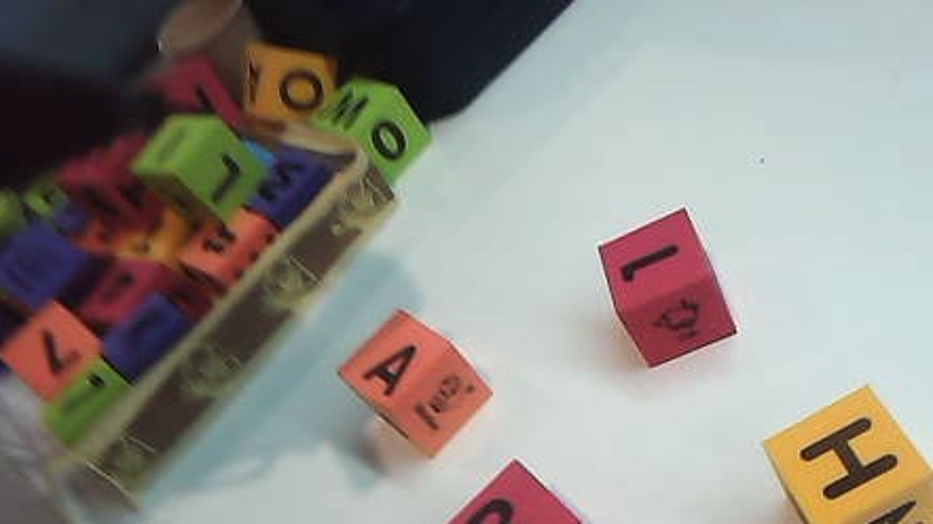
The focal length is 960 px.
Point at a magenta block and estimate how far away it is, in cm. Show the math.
Position in the image: (671, 309)
Edges: (640, 228), (689, 352)
Apparent span = √((689 - 640)² + (352 - 228)²) = 133 px
Real span ≈ 6.9 cm
Depth = focal length × real span / apparent span = 960 × 6.9 / 133 = 49.8 cm
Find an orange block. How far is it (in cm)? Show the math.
Position in the image: (51, 347)
Edges: (22, 379), (81, 321)
Apparent span = √((81 - 22)² + (379 - 321)²) = 83 px
Real span ≈ 5.3 cm
Depth = focal length × real span / apparent span = 960 × 5.3 / 83 = 61.3 cm
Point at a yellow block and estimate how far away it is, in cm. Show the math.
Position in the image: (855, 478)
Edges: (801, 514), (916, 450)
Apparent span = √((916 - 801)² + (514 - 450)²) = 132 px
Real span ≈ 5.1 cm
Depth = focal length × real span / apparent span = 960 × 5.1 / 132 = 37.1 cm
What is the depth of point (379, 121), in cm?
66.6
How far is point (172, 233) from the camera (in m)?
0.67
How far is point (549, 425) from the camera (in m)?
0.52
